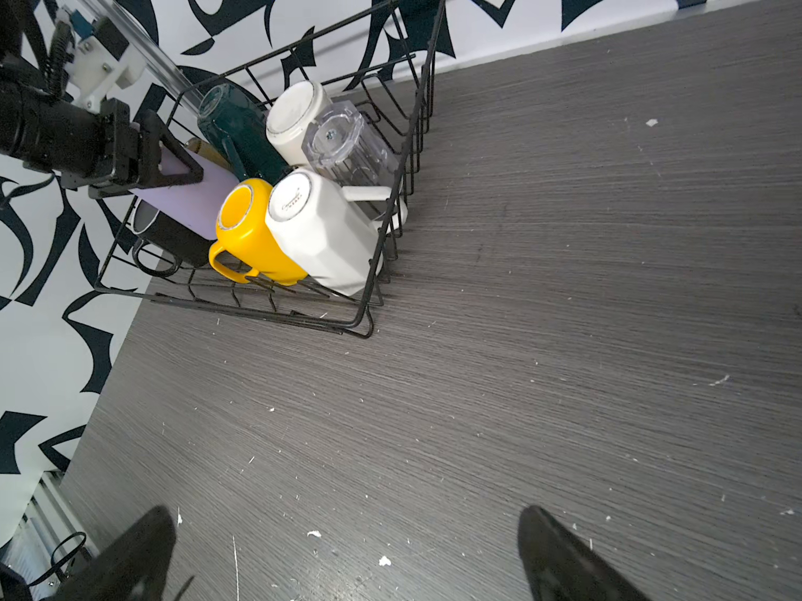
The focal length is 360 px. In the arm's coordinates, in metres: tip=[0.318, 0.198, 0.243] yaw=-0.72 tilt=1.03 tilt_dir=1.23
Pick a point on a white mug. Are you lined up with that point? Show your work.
White mug: at (325, 234)
Going straight down, the gripper lands at: (511, 513)
Error right in the picture ≈ -0.087 m
Error up in the picture ≈ 0.193 m
Picture right, in the arm's axes = (cos(yaw), sin(yaw)) = (cos(-0.72), sin(-0.72)) = (0.752, -0.659)
Picture up, in the arm's axes = (-sin(yaw), cos(yaw)) = (0.659, 0.752)
Move = error right * picture right + error up * picture up = -0.087 * (0.752, -0.659) + 0.193 * (0.659, 0.752) = (0.062, 0.202) m
Target = tip + move = (0.318, 0.198) + (0.062, 0.202) = (0.380, 0.400) m
Distance to move = sqrt(0.062^2 + 0.202^2) = 0.211 m
Lined up (within 0.02 m)? 0.211 >= 0.02, so no
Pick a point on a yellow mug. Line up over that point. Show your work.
Yellow mug: at (241, 229)
Going straight down, the gripper lands at: (511, 513)
Error right in the picture ≈ -0.181 m
Error up in the picture ≈ 0.229 m
Picture right, in the arm's axes = (cos(yaw), sin(yaw)) = (cos(-0.72), sin(-0.72)) = (0.752, -0.659)
Picture up, in the arm's axes = (-sin(yaw), cos(yaw)) = (0.659, 0.752)
Move = error right * picture right + error up * picture up = -0.181 * (0.752, -0.659) + 0.229 * (0.659, 0.752) = (0.015, 0.291) m
Target = tip + move = (0.318, 0.198) + (0.015, 0.291) = (0.333, 0.489) m
Distance to move = sqrt(0.015^2 + 0.291^2) = 0.291 m
Lined up before the move (within 0.02 m)? 0.291 >= 0.02, so no
